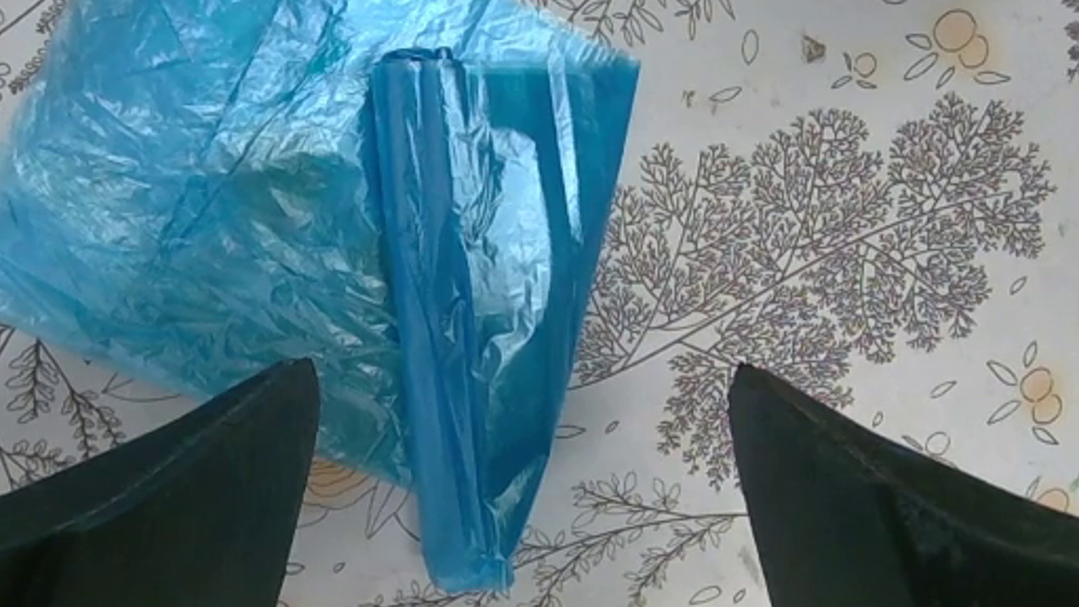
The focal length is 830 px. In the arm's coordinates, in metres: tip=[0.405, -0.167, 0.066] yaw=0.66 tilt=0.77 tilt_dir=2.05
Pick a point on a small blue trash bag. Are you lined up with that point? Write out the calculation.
Small blue trash bag: pixel (237, 182)
Going straight down, the gripper lands at: (502, 352)
Error right in the picture ≈ -0.054 m
Error up in the picture ≈ 0.036 m
Picture right, in the arm's axes = (cos(yaw), sin(yaw)) = (cos(0.66), sin(0.66)) = (0.790, 0.613)
Picture up, in the arm's axes = (-sin(yaw), cos(yaw)) = (-0.613, 0.790)
Move = error right * picture right + error up * picture up = -0.054 * (0.790, 0.613) + 0.036 * (-0.613, 0.790) = (-0.065, -0.005) m
New position = tip + move = (0.405, -0.167) + (-0.065, -0.005) = (0.340, -0.172) m
Distance to move = sqrt((-0.065)^2 + (-0.005)^2) = 0.065 m
Lined up (within 0.02 m)? 0.065 >= 0.02, so no
